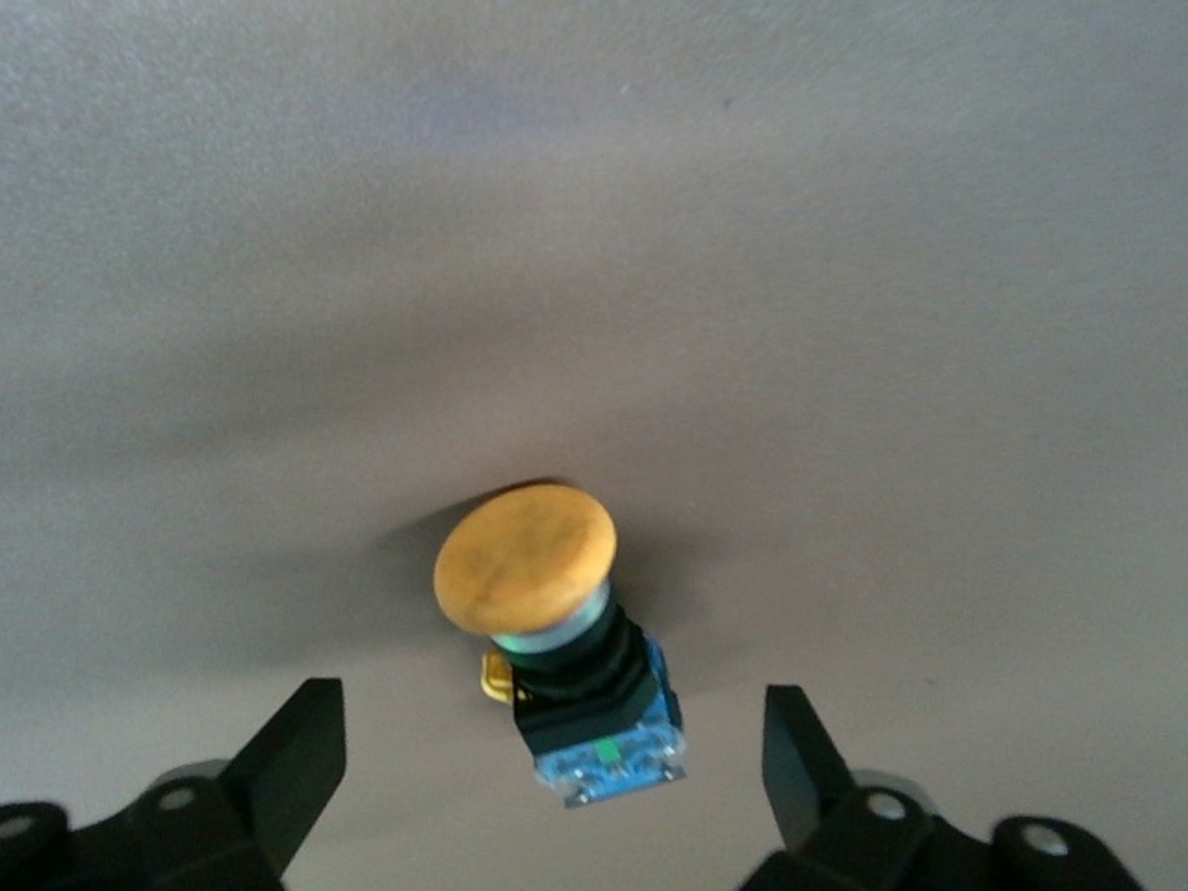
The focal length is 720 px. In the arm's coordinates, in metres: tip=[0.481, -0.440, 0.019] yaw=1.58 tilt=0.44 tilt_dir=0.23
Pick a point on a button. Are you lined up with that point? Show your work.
Button: pixel (557, 648)
Going straight down, the gripper lands at: (554, 725)
Gap right in the image ≈ 0.002 m
Gap up in the image ≈ 0.025 m
Image right, in the arm's axes = (cos(yaw), sin(yaw)) = (cos(1.58), sin(1.58)) = (-0.009, 1.000)
Image up, in the arm's axes = (-sin(yaw), cos(yaw)) = (-1.000, -0.009)
Move = gap right × image right + gap up × image up = 0.002 × (-0.009, 1.000) + 0.025 × (-1.000, -0.009) = (-0.025, 0.002) m
New position = tip + move = (0.481, -0.440) + (-0.025, 0.002) = (0.456, -0.438) m
Length of the move = √((-0.025)² + 0.002²) = 0.025 m
Lined up (within 0.02 m)? 0.025 ≥ 0.02, so no
